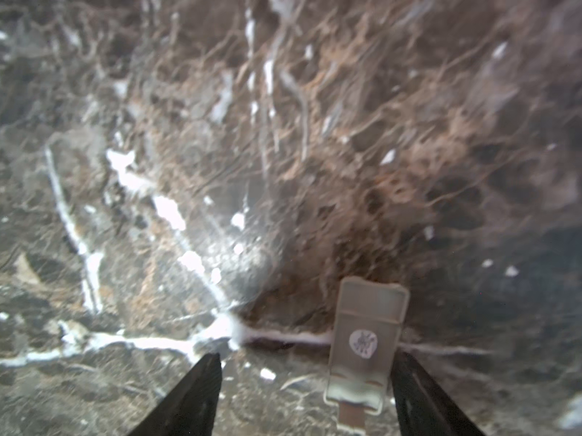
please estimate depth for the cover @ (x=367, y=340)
Measured from the camera, the cover @ (x=367, y=340) is 3.5 inches away.
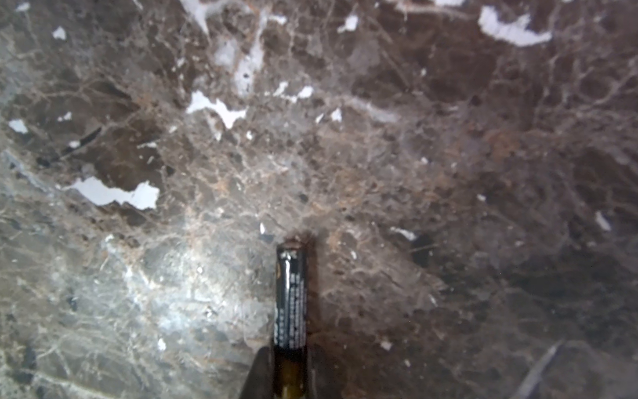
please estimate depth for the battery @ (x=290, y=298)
Measured from the camera, the battery @ (x=290, y=298) is 3.6 inches away.
